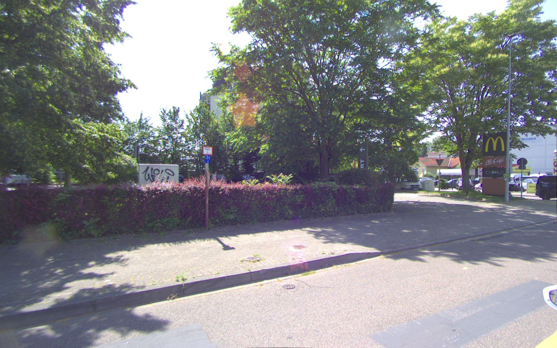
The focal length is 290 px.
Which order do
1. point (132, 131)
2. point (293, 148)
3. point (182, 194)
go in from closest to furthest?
point (182, 194) → point (293, 148) → point (132, 131)

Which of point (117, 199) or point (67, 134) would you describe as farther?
point (67, 134)

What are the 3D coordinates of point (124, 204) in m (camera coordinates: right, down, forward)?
(-3.46, 0.60, 6.33)

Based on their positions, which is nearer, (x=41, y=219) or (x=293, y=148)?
(x=41, y=219)

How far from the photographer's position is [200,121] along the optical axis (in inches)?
1133

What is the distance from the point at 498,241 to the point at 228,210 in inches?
274

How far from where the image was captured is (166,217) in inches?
267

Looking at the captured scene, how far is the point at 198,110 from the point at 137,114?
6.12 metres

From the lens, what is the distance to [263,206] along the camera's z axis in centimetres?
821

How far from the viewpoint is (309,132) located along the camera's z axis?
1429 cm

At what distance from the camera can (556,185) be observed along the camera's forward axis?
21.8 m

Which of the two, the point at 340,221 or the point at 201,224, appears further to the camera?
the point at 340,221

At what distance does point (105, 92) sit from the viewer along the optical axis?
7901mm

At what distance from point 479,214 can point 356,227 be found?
6.97 m

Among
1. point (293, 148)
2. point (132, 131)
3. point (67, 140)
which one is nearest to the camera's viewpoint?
point (67, 140)

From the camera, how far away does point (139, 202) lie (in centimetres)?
655

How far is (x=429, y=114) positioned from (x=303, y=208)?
1682 cm

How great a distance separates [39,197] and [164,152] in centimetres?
2391

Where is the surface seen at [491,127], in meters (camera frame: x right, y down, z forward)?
(17.21, -3.83, 23.26)

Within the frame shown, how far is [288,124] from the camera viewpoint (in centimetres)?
1352

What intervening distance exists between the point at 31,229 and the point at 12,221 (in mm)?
328

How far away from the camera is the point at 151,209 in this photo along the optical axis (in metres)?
6.66

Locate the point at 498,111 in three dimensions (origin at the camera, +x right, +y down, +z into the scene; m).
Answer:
(14.99, -4.25, 19.62)
